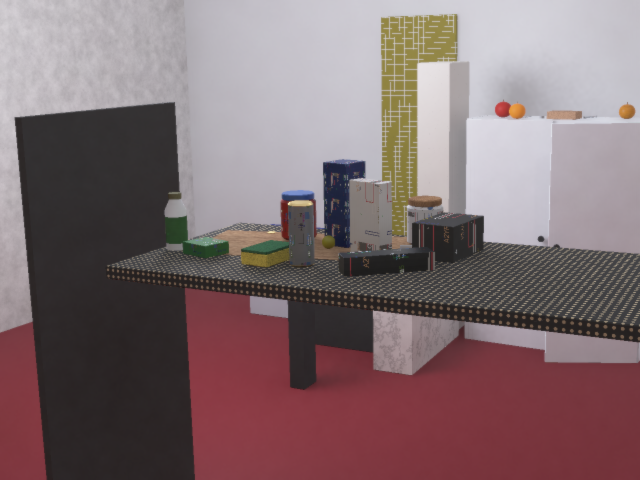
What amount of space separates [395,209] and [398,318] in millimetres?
1301

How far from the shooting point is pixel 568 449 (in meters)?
2.958

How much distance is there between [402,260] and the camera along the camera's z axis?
6.004 ft

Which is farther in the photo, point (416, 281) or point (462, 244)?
point (462, 244)

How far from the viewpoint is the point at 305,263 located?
1891 millimetres

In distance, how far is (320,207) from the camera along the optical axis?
5115 mm

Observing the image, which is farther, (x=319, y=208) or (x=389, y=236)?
(x=319, y=208)

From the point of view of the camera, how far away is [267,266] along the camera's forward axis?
6.218 feet

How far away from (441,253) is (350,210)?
22.4 cm

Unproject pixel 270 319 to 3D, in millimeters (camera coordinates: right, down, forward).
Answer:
(-242, 388, 4464)

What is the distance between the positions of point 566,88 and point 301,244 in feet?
9.205

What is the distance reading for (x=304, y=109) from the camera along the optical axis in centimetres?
504.9

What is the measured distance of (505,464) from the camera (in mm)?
2862

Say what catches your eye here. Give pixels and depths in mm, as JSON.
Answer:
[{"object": "can", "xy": [301, 233], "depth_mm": 1877}]

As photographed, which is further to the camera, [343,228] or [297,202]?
[343,228]

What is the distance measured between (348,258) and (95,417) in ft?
2.818

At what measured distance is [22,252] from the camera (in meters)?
4.425

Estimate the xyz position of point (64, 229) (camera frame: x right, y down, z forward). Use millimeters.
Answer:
(-590, -24, 2110)
